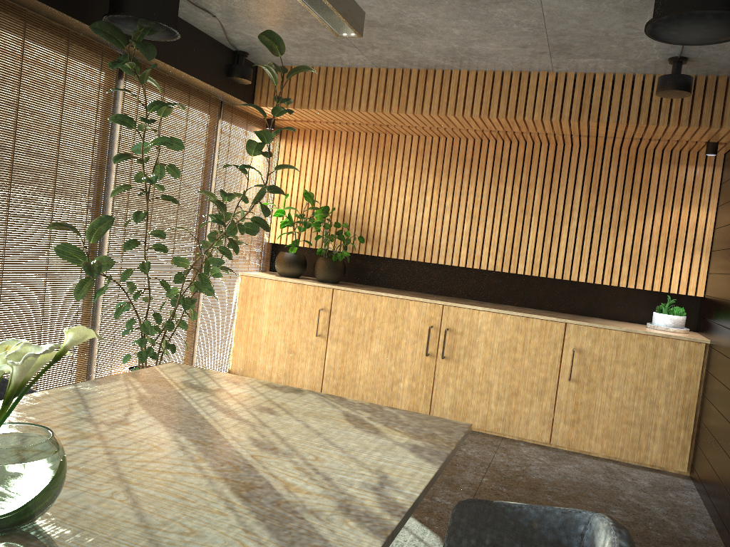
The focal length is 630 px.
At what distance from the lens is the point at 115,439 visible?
2387 mm

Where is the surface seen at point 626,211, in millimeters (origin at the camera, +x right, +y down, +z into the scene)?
(2696, -635, 6505)

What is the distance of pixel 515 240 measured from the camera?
6.88m

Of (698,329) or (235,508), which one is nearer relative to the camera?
(235,508)

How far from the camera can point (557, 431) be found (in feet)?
20.2

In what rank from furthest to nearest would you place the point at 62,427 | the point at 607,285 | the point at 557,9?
the point at 607,285, the point at 557,9, the point at 62,427

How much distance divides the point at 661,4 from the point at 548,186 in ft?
11.9

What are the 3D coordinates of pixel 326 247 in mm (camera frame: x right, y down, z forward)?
(-460, -313, 7617)

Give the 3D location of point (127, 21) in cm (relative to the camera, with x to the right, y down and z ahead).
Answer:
(-158, -168, 421)

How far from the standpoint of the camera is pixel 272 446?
2515 mm

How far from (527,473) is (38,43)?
500 centimetres

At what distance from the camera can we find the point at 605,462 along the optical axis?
5.92 meters

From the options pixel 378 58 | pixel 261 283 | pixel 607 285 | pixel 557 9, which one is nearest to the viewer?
pixel 557 9

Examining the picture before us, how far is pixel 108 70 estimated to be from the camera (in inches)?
198

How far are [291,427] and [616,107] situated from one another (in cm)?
424

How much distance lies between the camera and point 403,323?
667 centimetres

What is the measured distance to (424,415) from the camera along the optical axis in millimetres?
3257

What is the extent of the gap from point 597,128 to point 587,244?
121cm

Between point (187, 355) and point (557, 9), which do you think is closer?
point (557, 9)

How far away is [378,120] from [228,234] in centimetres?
247

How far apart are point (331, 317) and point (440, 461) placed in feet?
14.6

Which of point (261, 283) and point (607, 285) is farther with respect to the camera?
point (261, 283)

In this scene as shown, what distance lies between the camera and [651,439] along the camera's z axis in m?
5.89
